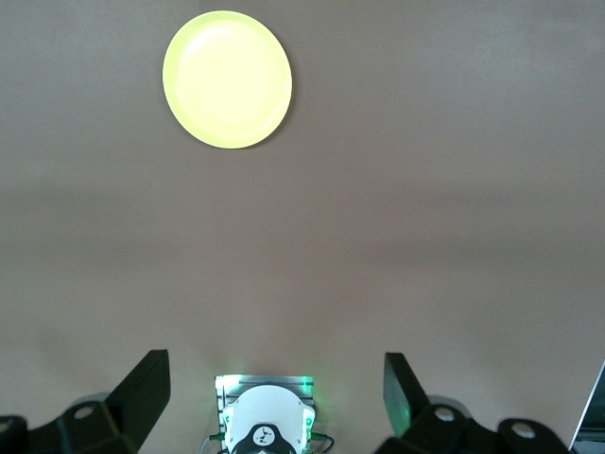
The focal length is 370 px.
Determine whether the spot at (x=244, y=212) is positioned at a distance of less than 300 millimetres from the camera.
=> No
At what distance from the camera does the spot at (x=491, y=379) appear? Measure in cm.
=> 73.3 centimetres
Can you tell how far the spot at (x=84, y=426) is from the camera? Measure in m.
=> 0.100 metres
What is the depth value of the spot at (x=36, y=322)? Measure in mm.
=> 682 millimetres
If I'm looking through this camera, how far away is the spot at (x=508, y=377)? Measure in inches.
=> 28.8 inches
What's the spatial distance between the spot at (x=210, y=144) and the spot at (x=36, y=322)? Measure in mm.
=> 486 millimetres
